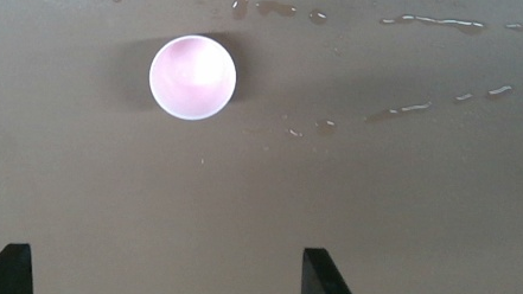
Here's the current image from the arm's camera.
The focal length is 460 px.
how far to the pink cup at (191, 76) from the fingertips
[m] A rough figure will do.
0.34 m
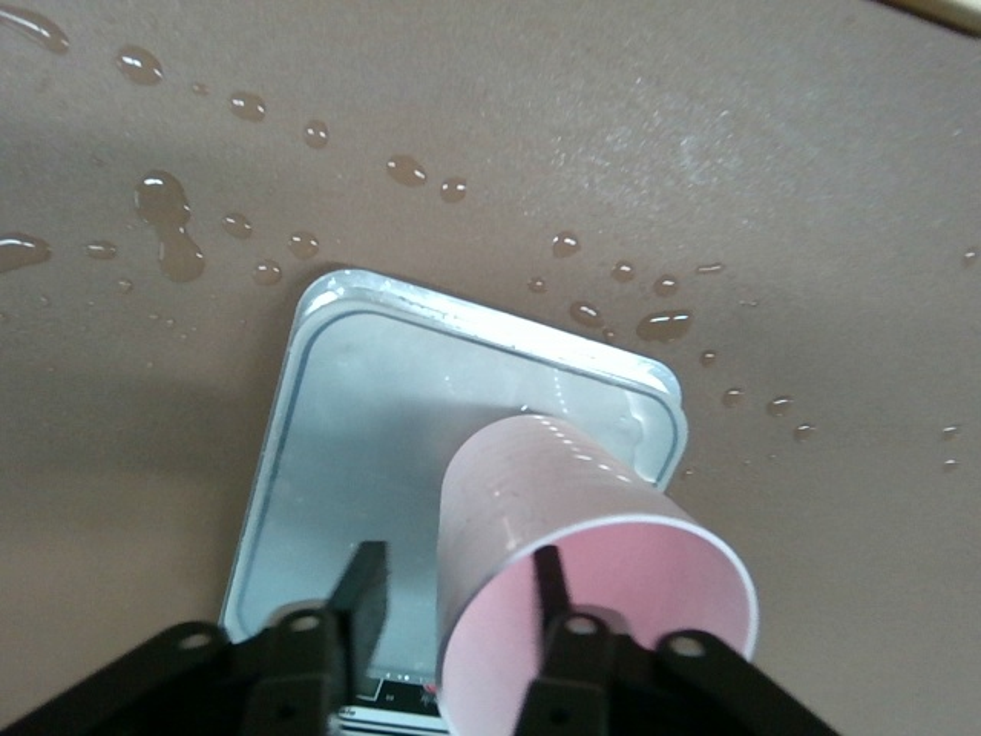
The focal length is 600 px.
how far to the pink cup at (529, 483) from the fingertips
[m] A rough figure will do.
0.04 m
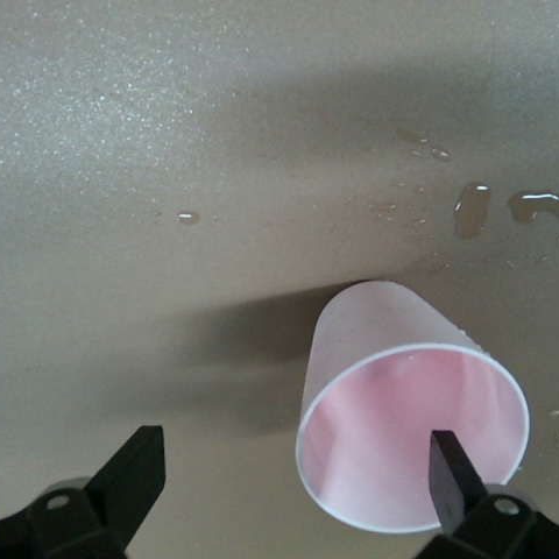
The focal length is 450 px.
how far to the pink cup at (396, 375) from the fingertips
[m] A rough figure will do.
0.08 m
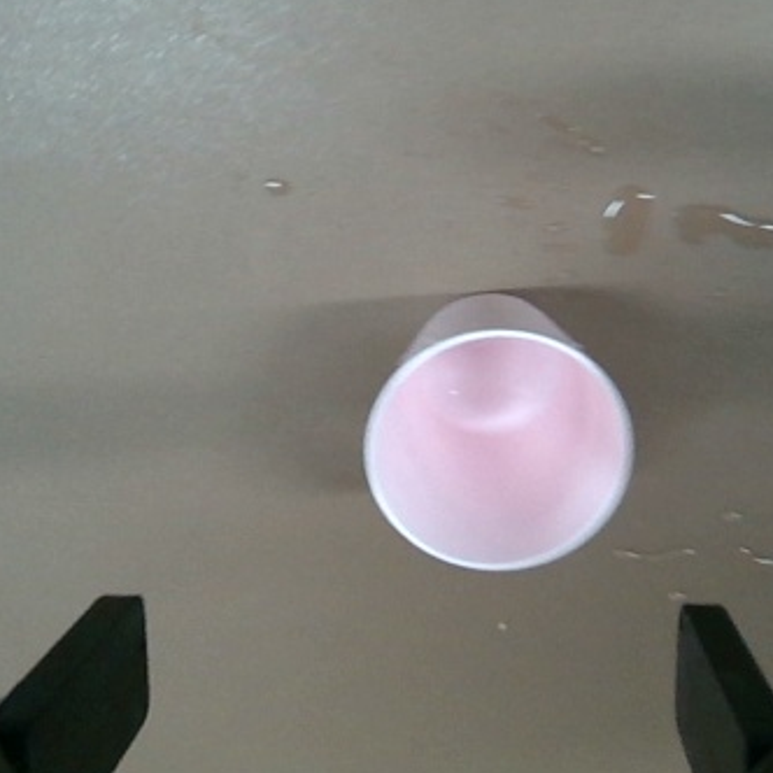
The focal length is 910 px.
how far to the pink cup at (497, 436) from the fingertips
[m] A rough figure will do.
0.18 m
